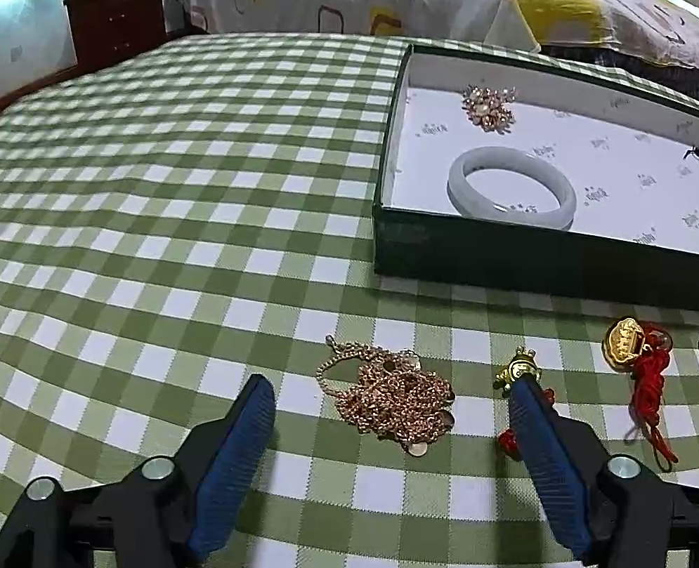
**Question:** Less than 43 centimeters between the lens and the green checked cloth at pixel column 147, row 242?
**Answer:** yes

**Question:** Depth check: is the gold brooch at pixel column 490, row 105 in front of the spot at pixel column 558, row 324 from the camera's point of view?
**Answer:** no

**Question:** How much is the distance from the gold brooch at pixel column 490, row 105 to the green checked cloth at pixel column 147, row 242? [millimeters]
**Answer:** My estimate is 233 millimeters.

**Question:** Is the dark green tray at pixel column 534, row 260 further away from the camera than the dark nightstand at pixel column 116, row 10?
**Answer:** no

